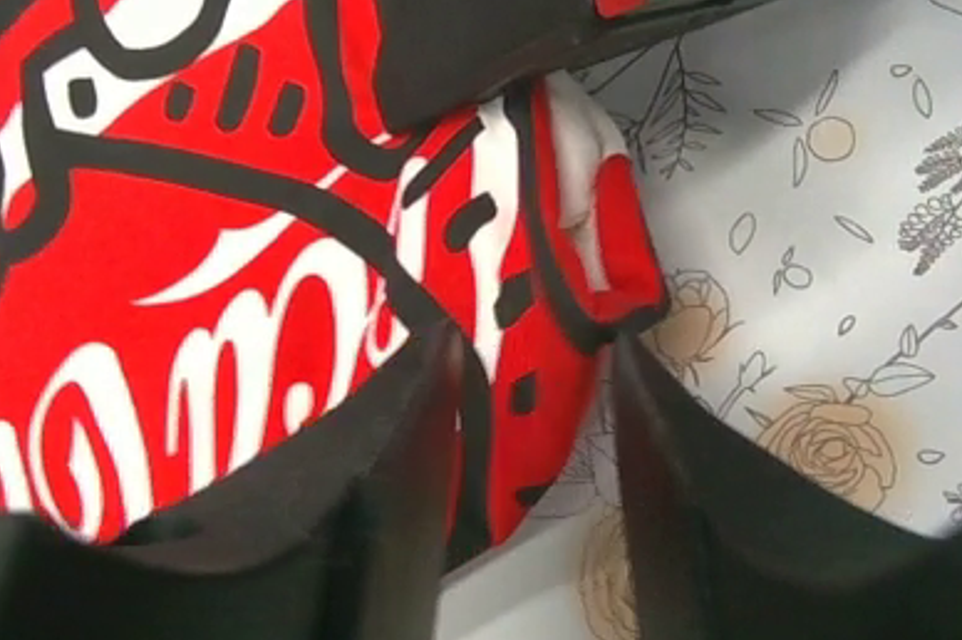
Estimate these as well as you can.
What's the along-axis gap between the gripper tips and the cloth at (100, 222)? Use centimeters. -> 5.8cm
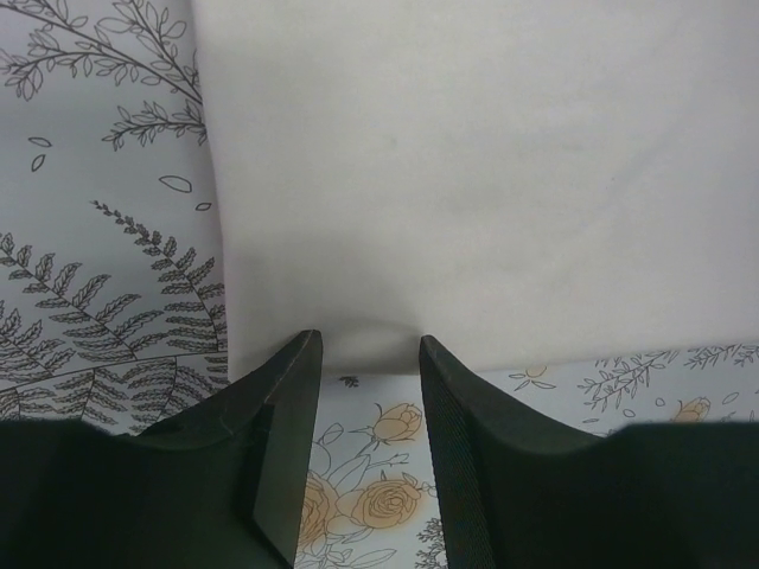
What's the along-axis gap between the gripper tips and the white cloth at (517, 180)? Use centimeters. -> 3.4cm
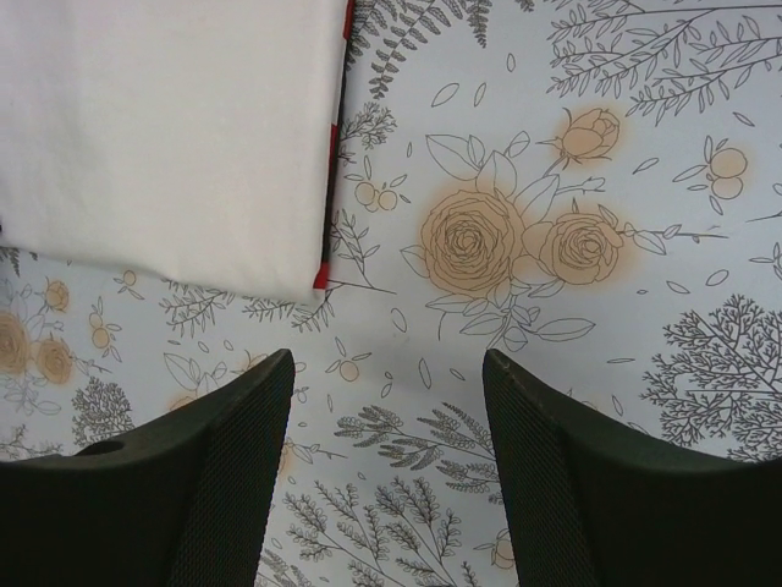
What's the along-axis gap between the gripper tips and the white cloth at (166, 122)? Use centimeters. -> 11.3cm
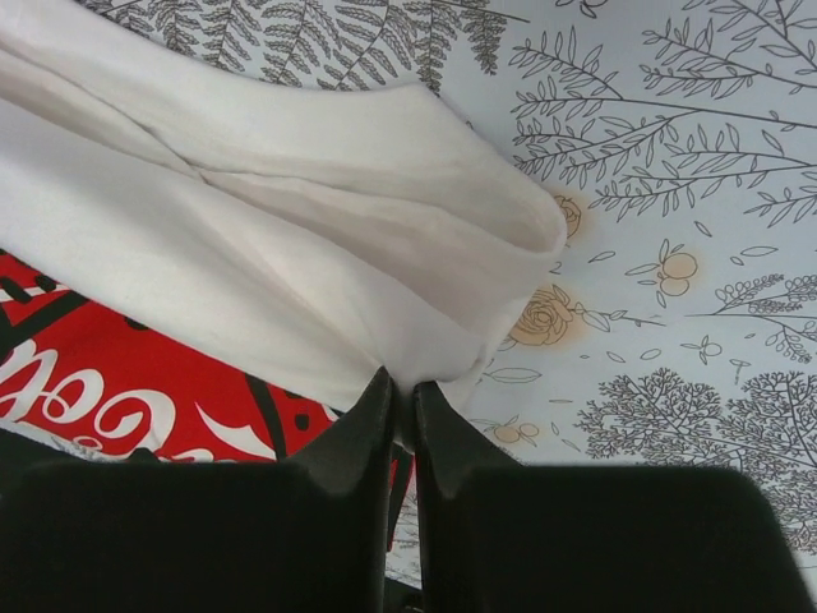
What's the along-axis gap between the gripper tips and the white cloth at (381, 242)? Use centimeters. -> 5.0cm
